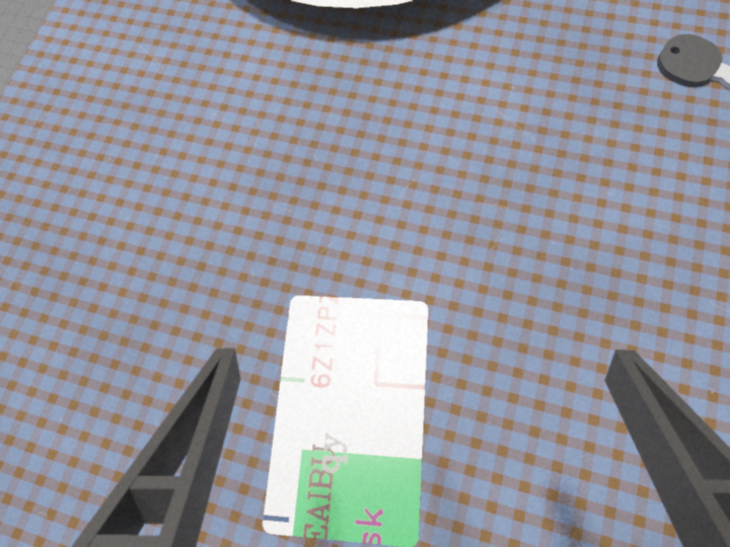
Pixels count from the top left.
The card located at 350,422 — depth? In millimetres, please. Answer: approx. 195 millimetres
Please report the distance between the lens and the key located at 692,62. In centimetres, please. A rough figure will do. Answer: approx. 23 centimetres
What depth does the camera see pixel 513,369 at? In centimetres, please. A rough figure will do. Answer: approx. 20 centimetres
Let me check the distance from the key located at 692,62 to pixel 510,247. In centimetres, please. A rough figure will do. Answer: approx. 12 centimetres
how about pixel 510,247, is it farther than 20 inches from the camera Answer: nope
